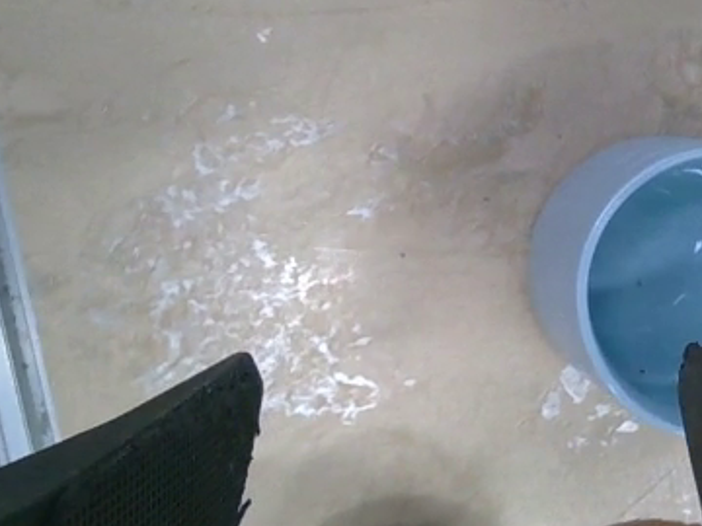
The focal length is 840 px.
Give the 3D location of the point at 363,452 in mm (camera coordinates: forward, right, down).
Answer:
(342, 6, 75)

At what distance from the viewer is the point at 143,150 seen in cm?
34.0

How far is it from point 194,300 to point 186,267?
0.013m

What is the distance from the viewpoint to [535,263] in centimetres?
31.5

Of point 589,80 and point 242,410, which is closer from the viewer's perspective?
point 242,410

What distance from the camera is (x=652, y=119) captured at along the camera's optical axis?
316mm

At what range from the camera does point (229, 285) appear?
0.341 meters

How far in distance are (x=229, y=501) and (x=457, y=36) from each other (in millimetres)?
229

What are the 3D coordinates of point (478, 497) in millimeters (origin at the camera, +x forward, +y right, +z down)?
(339, 52, 95)

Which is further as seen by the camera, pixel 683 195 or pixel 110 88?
pixel 110 88

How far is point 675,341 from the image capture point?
0.319 metres

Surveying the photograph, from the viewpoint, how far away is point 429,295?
33.3 cm

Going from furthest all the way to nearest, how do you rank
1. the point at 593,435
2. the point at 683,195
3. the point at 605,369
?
the point at 593,435 > the point at 683,195 > the point at 605,369

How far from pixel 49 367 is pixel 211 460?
0.238m

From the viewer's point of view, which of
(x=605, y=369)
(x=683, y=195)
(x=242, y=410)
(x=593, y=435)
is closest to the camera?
(x=242, y=410)

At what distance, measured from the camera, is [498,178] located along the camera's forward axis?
32.5 centimetres

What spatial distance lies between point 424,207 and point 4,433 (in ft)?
0.655

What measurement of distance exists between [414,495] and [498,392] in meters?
0.053

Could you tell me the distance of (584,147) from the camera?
0.320 metres

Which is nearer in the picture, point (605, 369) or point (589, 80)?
point (605, 369)

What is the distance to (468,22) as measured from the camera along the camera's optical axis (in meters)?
0.321

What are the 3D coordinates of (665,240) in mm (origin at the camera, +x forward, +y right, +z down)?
(317, 125, -9)

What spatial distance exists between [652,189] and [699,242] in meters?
0.031
